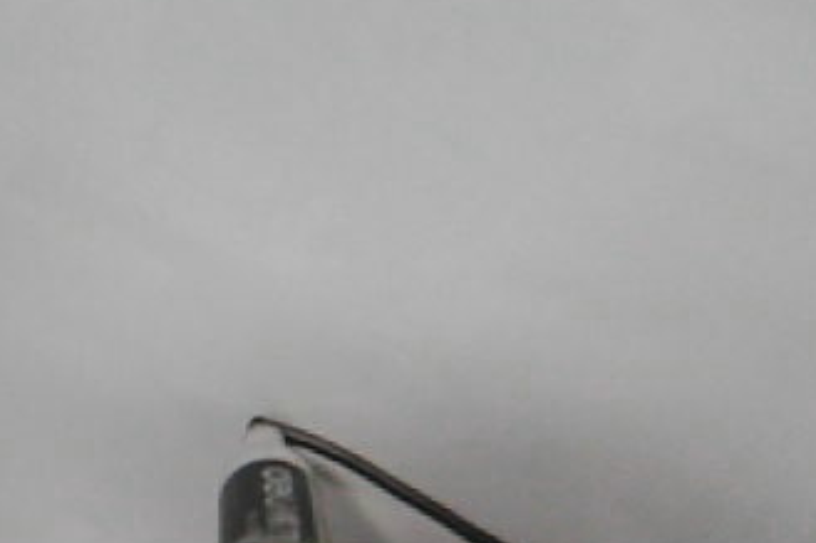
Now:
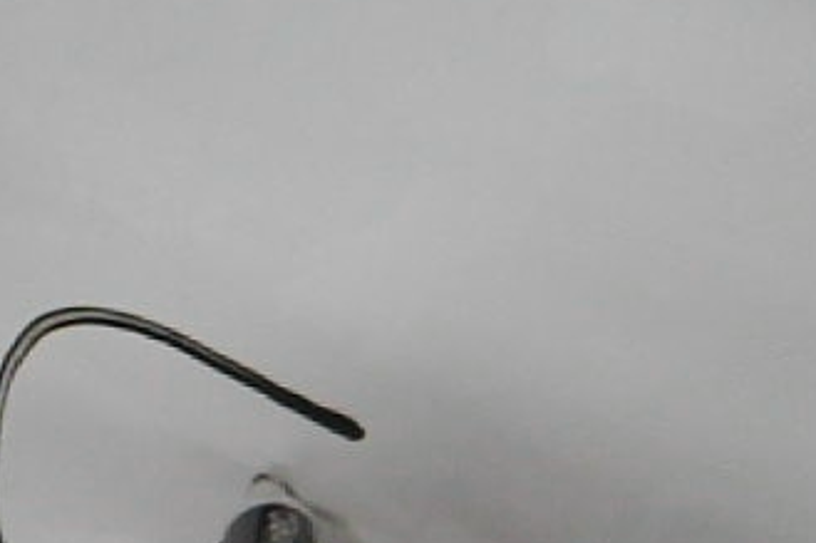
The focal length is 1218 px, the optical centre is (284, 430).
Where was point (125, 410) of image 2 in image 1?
hidden
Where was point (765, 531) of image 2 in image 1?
out of view
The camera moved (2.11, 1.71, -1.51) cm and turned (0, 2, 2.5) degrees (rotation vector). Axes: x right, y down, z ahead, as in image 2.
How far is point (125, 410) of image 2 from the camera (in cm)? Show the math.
Same point in image 1: hidden, so can't triangulate
Depth by eye ≈ 22.9 cm
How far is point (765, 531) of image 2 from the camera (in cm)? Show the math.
Same point in image 1: out of view, so can't triangulate
Depth by eye ≈ 16.1 cm
